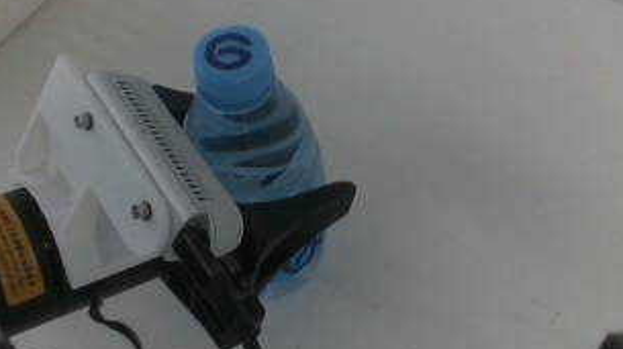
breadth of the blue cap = 30 mm.
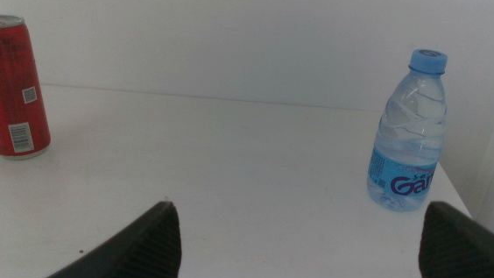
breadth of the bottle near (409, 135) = 62 mm.
